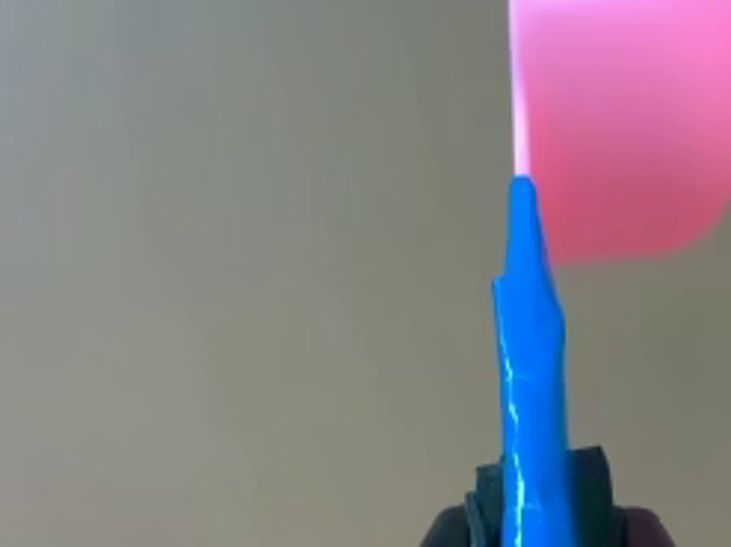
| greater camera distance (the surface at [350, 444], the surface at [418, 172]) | The surface at [350, 444] |
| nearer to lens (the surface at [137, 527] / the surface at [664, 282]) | The surface at [664, 282] |
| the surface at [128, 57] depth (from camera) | 551 mm |
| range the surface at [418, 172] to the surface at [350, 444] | 181 mm |
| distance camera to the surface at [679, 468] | 455 mm |
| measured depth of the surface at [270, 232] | 544 mm |
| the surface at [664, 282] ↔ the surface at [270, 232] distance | 223 mm |
